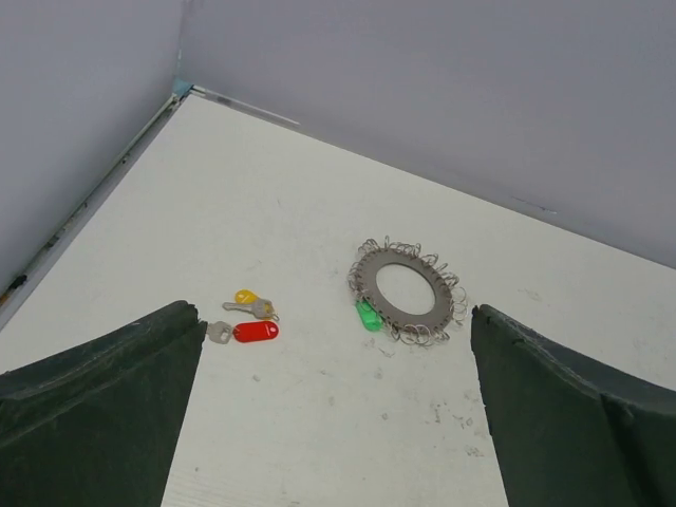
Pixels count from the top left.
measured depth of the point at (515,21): 642 millimetres
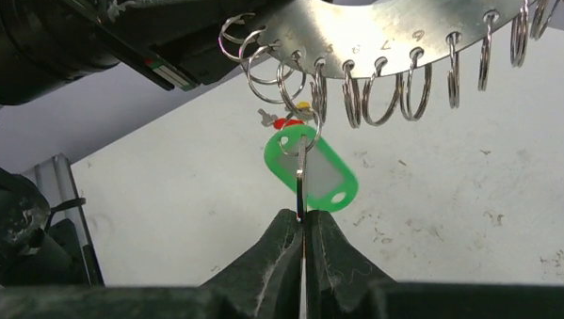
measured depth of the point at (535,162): 410 millimetres
